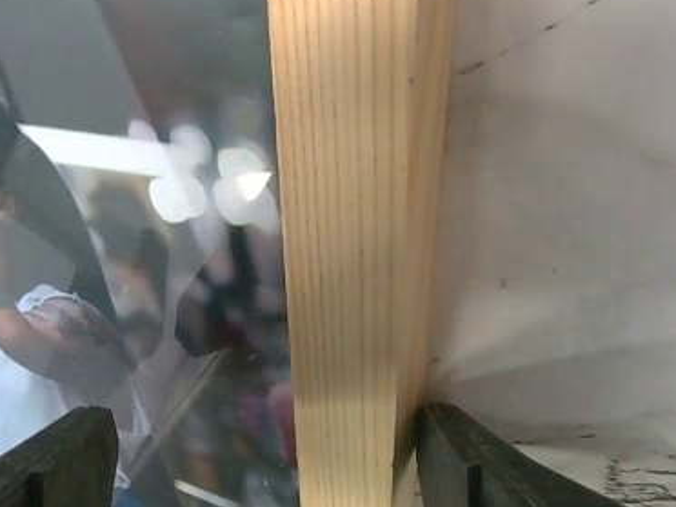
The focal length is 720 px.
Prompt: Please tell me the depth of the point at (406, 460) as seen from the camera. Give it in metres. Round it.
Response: Its depth is about 0.15 metres.

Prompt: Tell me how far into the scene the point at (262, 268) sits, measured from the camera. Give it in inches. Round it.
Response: Approximately 5 inches.

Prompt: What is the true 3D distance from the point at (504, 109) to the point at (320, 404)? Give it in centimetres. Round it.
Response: The distance is about 6 centimetres.

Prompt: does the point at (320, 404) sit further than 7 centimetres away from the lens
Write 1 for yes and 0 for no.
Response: 1

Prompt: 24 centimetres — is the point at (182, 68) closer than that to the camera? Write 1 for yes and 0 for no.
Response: 1

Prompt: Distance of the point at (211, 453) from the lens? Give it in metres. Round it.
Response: Looks like 0.17 metres.

